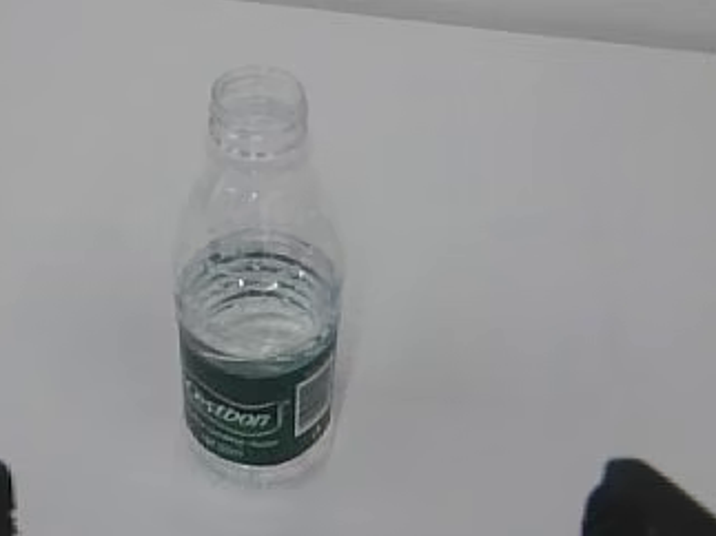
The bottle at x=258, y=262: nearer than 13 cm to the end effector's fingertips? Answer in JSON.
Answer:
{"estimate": false}
